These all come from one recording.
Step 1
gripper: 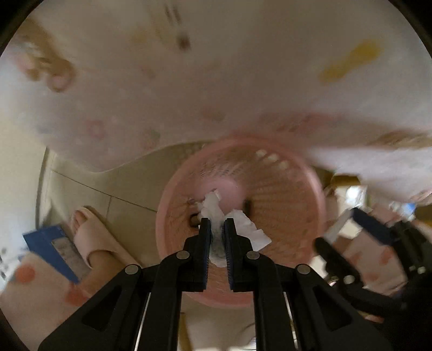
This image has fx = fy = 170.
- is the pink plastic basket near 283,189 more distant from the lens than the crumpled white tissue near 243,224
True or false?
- True.
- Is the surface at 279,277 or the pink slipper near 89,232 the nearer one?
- The surface at 279,277.
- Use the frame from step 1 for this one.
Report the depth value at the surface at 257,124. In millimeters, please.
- Roughly 136 mm.
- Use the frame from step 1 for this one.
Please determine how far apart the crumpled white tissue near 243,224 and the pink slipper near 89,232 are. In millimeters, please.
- Roughly 359 mm.
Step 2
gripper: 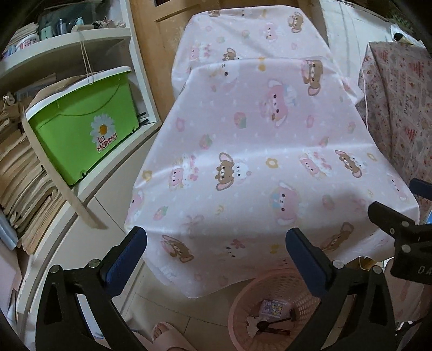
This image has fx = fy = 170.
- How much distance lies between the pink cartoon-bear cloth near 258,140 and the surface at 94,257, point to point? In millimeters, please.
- Roughly 541 mm.
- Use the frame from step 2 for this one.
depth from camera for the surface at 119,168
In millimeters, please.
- Roughly 473 mm.
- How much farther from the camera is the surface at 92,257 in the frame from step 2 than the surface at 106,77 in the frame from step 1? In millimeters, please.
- 277 mm.
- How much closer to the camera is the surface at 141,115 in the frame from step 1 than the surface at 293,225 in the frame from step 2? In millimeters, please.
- 69 mm.
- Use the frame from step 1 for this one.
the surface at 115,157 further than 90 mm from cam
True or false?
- True.
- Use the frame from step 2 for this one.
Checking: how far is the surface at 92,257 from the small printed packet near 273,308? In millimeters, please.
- Roughly 582 mm.
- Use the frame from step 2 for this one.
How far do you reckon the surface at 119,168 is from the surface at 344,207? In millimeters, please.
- Roughly 583 mm.
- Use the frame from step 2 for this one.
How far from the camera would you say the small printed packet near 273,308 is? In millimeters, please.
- Roughly 396 mm.
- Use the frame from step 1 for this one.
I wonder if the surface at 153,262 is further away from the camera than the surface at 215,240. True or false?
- True.
